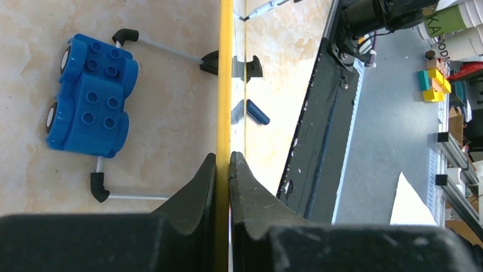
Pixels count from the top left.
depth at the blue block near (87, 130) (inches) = 9.1
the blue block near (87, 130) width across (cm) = 4.9
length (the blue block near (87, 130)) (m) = 0.093
